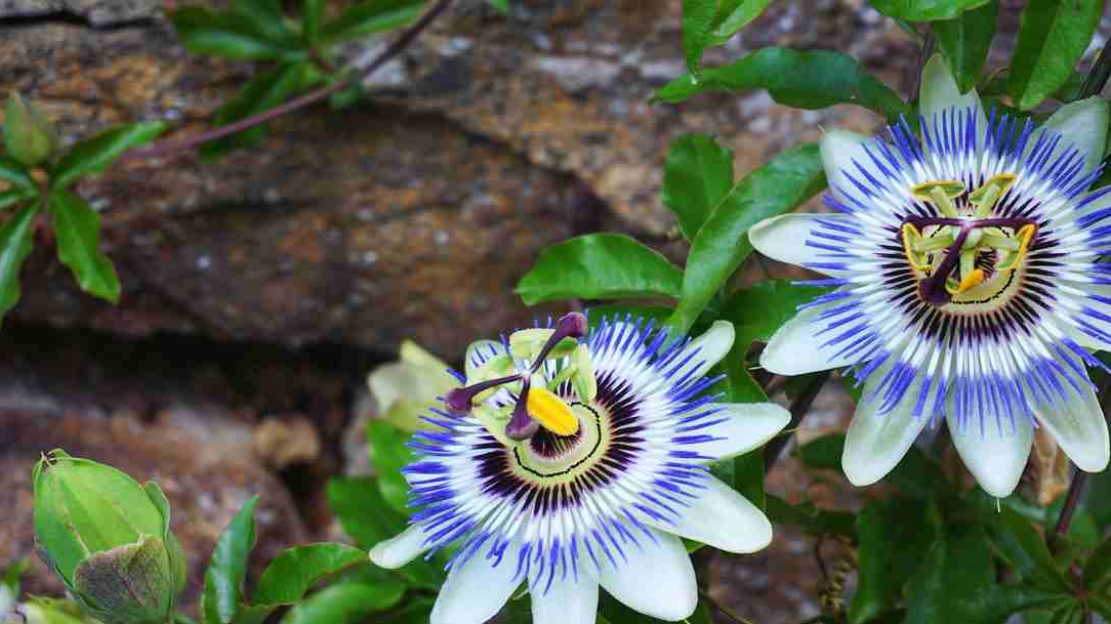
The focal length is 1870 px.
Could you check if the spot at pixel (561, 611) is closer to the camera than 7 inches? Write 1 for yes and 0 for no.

0

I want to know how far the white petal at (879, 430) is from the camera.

13.3 inches

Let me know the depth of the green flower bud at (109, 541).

13.7 inches

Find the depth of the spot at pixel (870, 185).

13.7 inches

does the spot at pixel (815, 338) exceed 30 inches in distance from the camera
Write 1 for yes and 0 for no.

0

